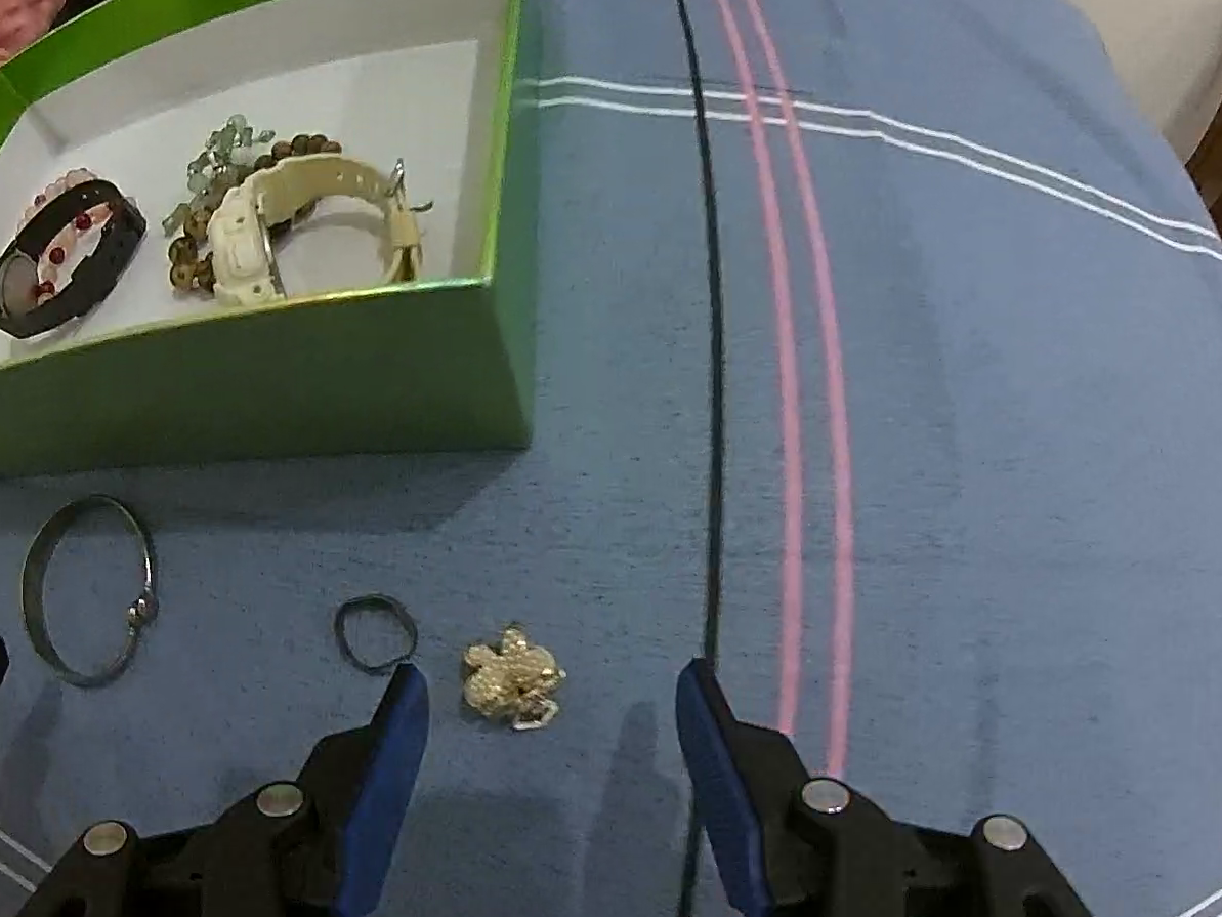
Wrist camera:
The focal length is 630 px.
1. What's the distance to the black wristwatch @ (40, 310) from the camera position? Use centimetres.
17.1
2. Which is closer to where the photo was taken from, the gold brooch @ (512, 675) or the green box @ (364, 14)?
gold brooch
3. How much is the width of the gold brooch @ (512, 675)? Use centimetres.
2.7
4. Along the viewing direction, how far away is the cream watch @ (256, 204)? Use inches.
6.1
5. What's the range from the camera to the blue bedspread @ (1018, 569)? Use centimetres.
14.8
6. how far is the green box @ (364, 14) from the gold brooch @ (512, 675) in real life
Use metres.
0.266
